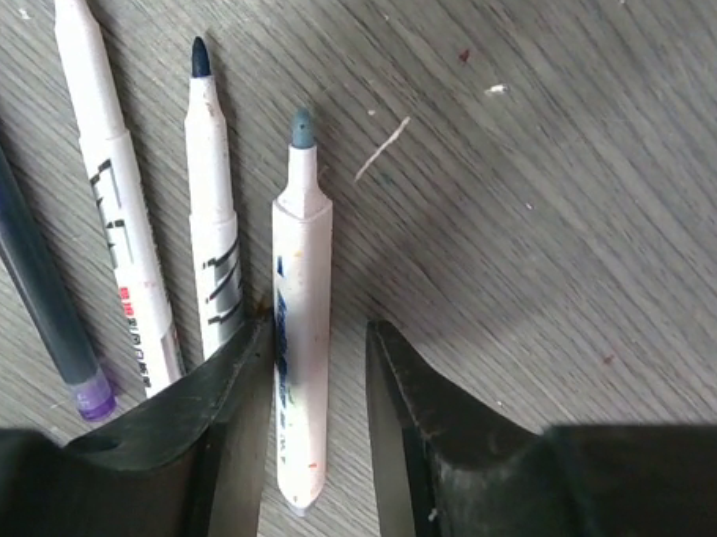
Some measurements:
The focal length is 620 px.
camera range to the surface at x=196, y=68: 11.2cm
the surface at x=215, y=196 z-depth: 12.5cm
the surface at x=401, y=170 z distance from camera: 13.0cm
